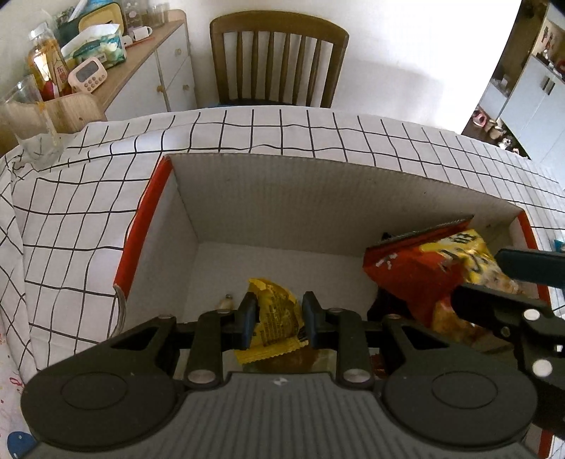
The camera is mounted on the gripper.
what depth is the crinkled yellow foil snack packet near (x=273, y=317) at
roughly 13.8 cm
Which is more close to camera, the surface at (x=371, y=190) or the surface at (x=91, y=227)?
the surface at (x=371, y=190)
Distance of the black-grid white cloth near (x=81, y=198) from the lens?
roughly 24.9 cm
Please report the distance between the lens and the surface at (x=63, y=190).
roughly 25.0 cm
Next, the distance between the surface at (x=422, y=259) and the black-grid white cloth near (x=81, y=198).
roughly 33.9 cm
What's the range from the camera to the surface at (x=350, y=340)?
roughly 7.7 cm
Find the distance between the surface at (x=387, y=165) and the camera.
roughly 29.6 cm
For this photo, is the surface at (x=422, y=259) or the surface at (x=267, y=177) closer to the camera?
the surface at (x=422, y=259)
